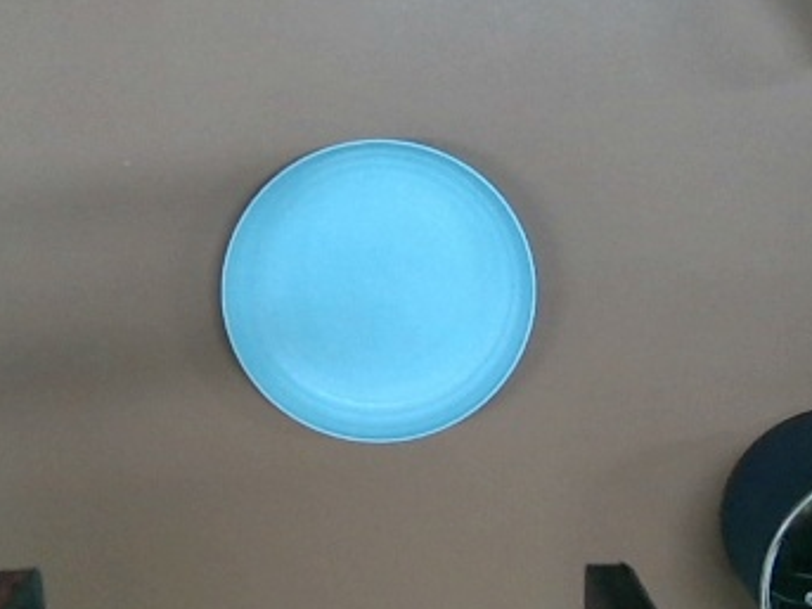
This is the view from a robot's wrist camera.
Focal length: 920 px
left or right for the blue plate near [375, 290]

Right

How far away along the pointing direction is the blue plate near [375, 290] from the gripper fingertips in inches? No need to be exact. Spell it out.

Seventeen inches

